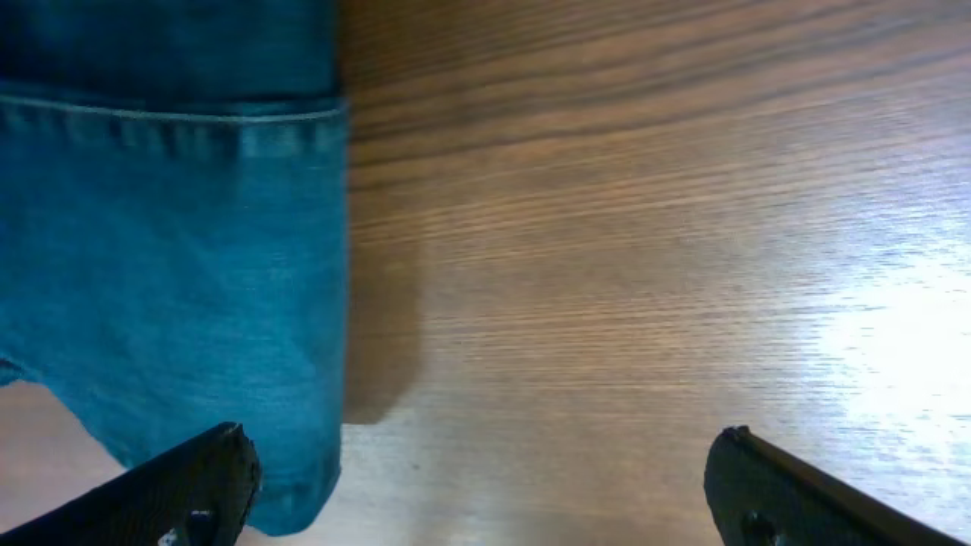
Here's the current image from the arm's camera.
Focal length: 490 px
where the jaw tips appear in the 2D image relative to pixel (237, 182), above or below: below
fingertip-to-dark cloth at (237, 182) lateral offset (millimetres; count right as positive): -79
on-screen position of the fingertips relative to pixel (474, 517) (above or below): above
